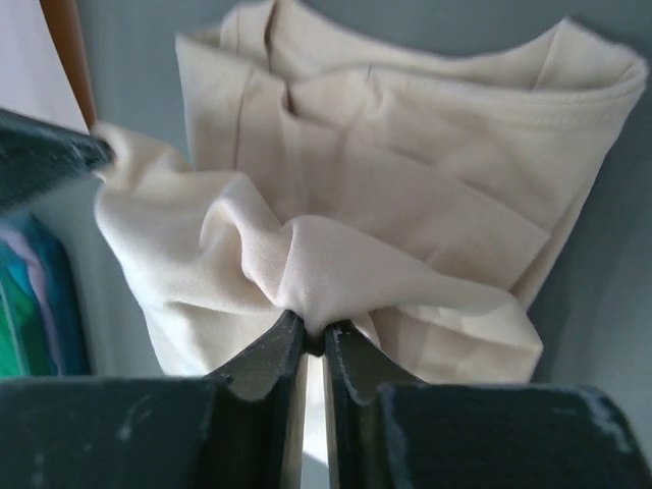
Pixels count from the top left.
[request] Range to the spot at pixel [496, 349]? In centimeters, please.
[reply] It's roughly 17.8 centimeters from the lens.
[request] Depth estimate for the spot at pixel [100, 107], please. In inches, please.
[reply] Estimated at 15.1 inches.
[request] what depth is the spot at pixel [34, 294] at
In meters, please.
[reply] Roughly 0.546 meters.
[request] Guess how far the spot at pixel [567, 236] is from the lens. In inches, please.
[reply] Maybe 6.3 inches.
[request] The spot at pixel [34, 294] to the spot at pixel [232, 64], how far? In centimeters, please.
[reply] 50.3 centimeters or so.
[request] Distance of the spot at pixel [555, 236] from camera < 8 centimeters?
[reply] no
